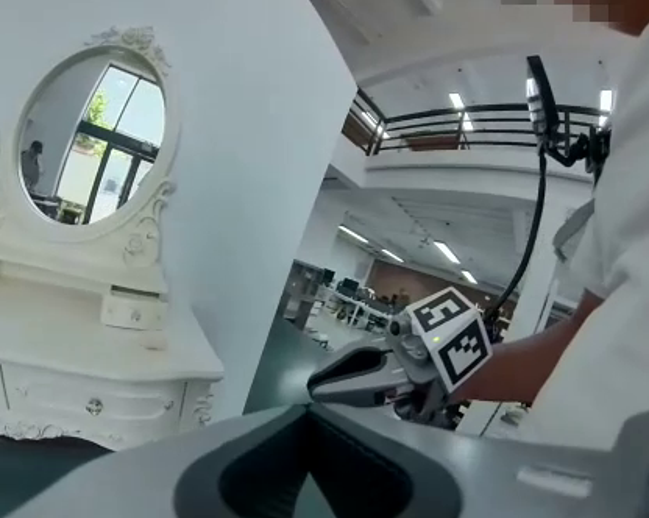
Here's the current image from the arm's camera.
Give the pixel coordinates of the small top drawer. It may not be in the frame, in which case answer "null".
131,311
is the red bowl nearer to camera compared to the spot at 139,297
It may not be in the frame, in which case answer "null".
null
